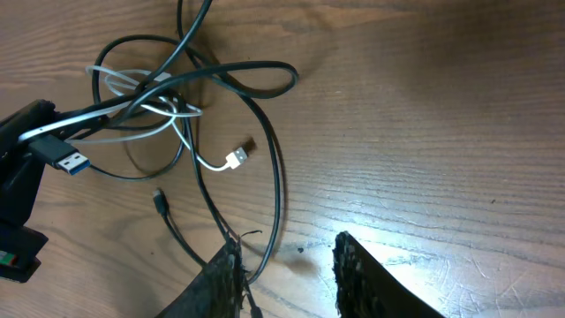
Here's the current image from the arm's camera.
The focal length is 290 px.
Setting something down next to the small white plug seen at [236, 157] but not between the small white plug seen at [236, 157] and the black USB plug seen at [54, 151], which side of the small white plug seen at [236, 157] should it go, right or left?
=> Right.
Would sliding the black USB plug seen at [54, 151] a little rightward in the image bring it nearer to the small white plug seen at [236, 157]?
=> Yes.
